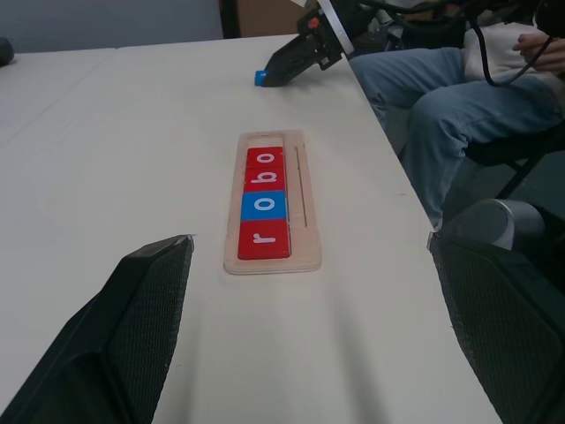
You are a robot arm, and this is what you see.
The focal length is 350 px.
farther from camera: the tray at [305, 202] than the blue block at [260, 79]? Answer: No.
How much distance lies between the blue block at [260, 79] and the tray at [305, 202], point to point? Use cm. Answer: 22.5
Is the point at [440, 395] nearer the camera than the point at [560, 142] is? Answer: Yes.
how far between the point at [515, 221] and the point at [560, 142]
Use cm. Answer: 75.1
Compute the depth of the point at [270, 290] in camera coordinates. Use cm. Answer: 19.2
